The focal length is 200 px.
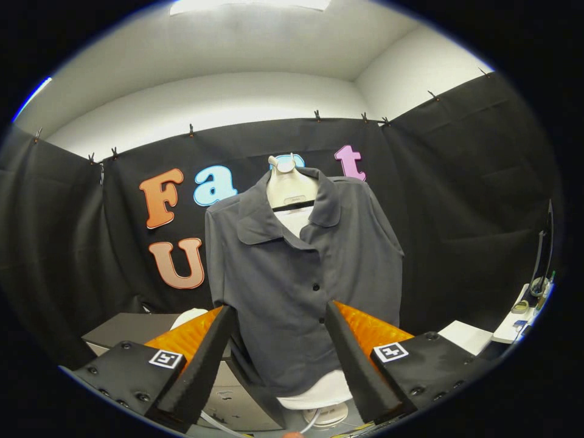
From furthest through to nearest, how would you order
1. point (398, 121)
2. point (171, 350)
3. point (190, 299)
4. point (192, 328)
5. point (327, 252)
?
point (398, 121) → point (190, 299) → point (327, 252) → point (192, 328) → point (171, 350)

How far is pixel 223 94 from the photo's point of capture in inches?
50.07

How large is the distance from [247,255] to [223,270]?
64 millimetres

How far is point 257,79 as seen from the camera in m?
1.367

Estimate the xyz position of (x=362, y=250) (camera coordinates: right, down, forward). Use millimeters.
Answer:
(163, 82, 433)

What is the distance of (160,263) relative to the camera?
0.968 meters

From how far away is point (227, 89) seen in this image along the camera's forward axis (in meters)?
1.288

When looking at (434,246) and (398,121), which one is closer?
(434,246)

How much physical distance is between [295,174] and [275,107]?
4.125 ft

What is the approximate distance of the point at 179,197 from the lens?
102.9 centimetres

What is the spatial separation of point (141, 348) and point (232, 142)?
1271 mm

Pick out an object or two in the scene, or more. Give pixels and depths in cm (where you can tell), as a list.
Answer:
- tabletop (465, 336)
- mannequin torso (289, 182): 46.4 cm
- grey box (125, 332): 37.6 cm
- grey shirt (301, 267): 40.9 cm

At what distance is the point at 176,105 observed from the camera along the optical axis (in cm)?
116.3

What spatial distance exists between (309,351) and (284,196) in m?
0.435

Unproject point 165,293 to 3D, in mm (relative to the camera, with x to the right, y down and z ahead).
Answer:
(-773, 525, 969)

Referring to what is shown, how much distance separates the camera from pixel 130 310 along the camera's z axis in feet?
2.634

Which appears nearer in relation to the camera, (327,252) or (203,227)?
(327,252)

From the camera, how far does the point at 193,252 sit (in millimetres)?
998
